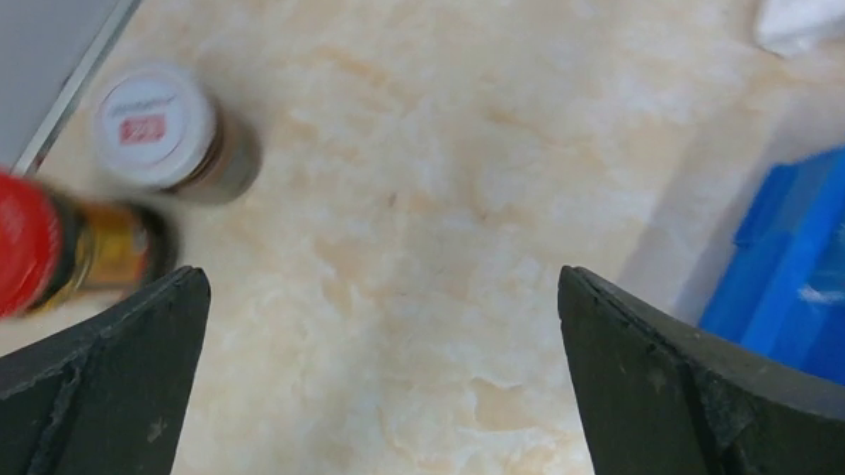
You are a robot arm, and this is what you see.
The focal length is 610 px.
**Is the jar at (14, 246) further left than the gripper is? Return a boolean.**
true

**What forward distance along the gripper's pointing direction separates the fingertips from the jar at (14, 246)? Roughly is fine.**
7 cm

